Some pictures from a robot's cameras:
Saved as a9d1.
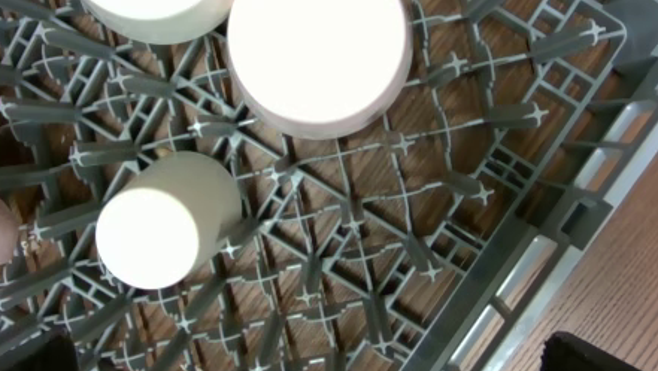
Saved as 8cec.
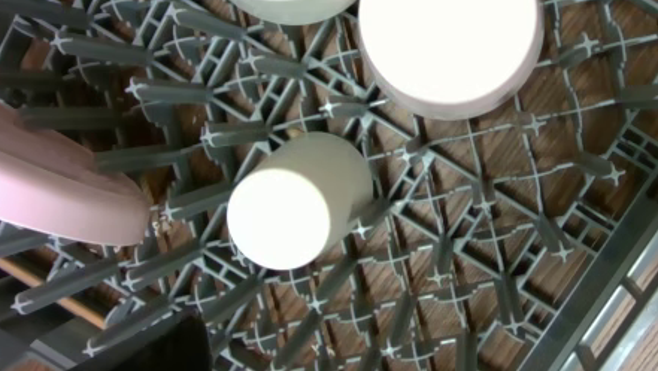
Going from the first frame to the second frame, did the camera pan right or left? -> left
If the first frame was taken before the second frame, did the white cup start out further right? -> no
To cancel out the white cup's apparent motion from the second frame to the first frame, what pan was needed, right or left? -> left
